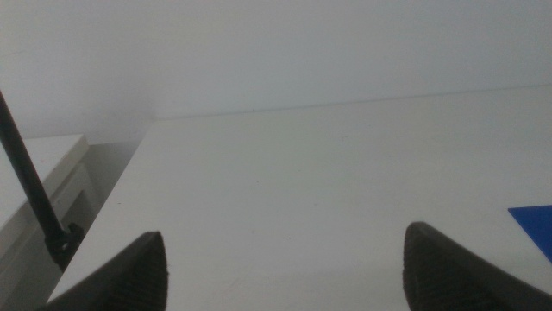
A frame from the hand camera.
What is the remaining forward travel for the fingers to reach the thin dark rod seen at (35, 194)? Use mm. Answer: 283mm.
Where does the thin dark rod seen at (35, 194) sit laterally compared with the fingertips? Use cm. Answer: Left by 26.4cm.
